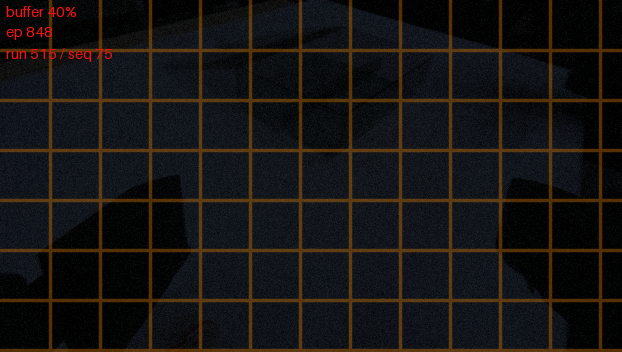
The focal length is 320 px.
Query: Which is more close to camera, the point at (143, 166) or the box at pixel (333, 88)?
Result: point at (143, 166)
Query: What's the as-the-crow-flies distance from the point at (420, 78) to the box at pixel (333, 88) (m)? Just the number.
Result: 0.106
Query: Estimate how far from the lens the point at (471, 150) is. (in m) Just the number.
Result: 0.300
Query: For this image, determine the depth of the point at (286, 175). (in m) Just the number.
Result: 0.251
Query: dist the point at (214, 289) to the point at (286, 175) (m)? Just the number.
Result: 0.105
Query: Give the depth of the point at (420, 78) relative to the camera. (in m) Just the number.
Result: 0.357
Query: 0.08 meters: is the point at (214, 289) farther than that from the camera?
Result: yes
